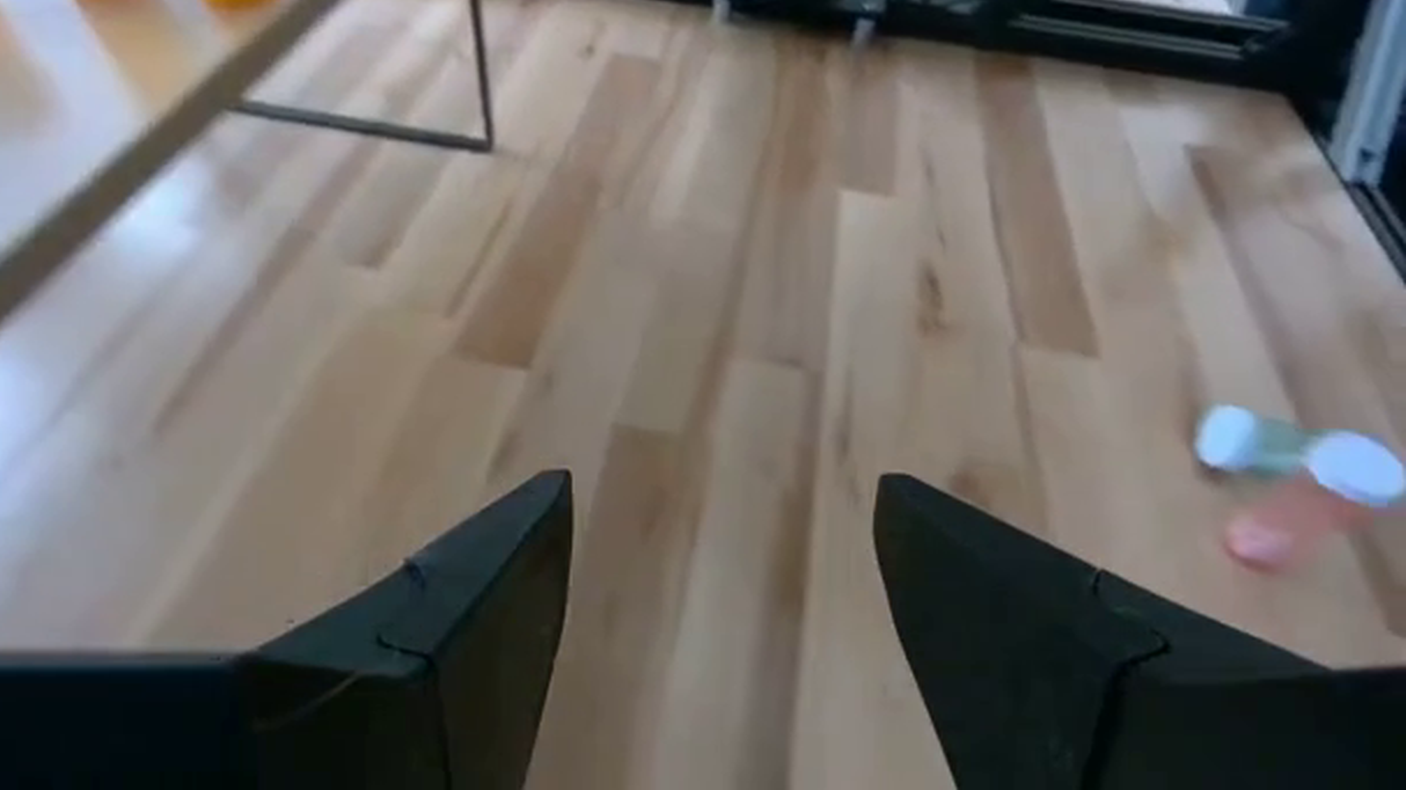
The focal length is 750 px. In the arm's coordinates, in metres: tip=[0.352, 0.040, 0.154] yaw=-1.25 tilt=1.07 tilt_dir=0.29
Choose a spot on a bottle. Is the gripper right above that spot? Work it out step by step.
Bottle: at (1346, 485)
Spot straight below the gripper: below the picture
Error right in the picture ≈ 0.226 m
Error up in the picture ≈ 0.082 m
Picture right, in the arm's axes = (cos(yaw), sin(yaw)) = (cos(-1.25), sin(-1.25)) = (0.315, -0.949)
Picture up, in the arm's axes = (-sin(yaw), cos(yaw)) = (0.949, 0.315)
Move = error right · picture right + error up · picture up = 0.226 · (0.315, -0.949) + 0.082 · (0.949, 0.315) = (0.149, -0.189) m
New position = tip + move = (0.352, 0.040) + (0.149, -0.189) = (0.501, -0.149) m
Length of the move = √(0.149² + (-0.189)²) = 0.241 m
Lined up (within 0.02 m)? 0.241 ≥ 0.02, so no
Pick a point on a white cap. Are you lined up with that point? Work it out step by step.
White cap: at (1228, 434)
Spot straight below the gripper: below the picture
Error right in the picture ≈ 0.235 m
Error up in the picture ≈ 0.134 m
Picture right, in the arm's axes = (cos(yaw), sin(yaw)) = (cos(-1.25), sin(-1.25)) = (0.315, -0.949)
Picture up, in the arm's axes = (-sin(yaw), cos(yaw)) = (0.949, 0.315)
Move = error right · picture right + error up · picture up = 0.235 · (0.315, -0.949) + 0.134 · (0.949, 0.315) = (0.201, -0.181) m
New position = tip + move = (0.352, 0.040) + (0.201, -0.181) = (0.553, -0.141) m
Length of the move = √(0.201² + (-0.181)²) = 0.270 m
Lined up (within 0.02 m)? 0.270 ≥ 0.02, so no
